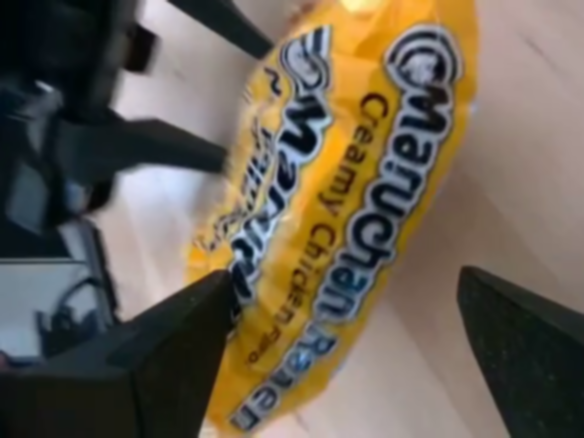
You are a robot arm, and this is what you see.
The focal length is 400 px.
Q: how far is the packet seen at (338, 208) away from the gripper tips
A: about 29 millimeters
